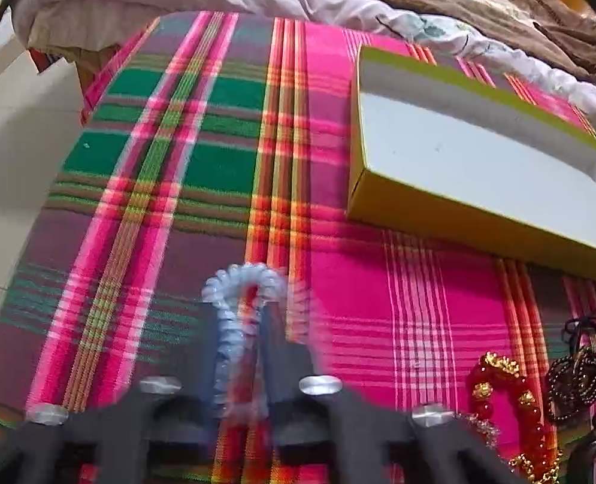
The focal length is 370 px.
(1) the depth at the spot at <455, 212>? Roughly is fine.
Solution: ~17 centimetres
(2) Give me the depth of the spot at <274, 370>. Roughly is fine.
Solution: ~9 centimetres
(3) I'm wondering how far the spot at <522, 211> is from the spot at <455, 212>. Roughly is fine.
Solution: ~9 centimetres
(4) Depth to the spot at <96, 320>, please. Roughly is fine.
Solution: ~13 centimetres
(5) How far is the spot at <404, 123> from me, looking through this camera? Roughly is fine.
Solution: ~25 centimetres
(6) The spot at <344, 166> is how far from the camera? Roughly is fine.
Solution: ~21 centimetres
